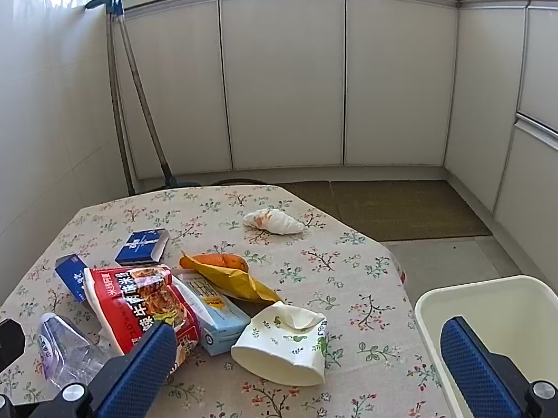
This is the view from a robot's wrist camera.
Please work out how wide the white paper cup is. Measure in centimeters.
7.9
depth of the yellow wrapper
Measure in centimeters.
33.2
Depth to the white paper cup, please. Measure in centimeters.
28.6
